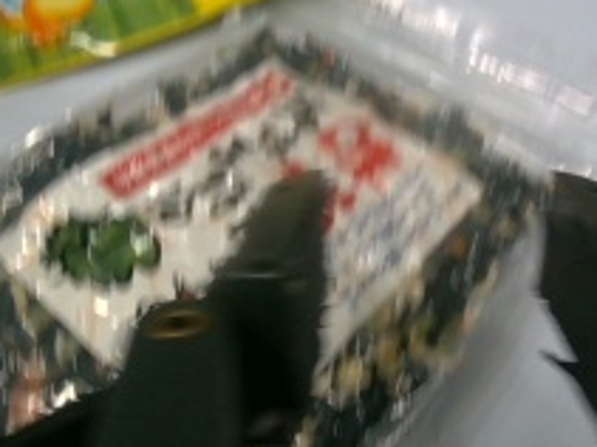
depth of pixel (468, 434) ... 17 cm
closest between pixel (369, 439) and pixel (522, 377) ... pixel (369, 439)
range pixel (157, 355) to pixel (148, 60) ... 23 cm
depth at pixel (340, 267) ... 17 cm
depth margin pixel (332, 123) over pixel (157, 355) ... 15 cm
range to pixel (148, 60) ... 27 cm
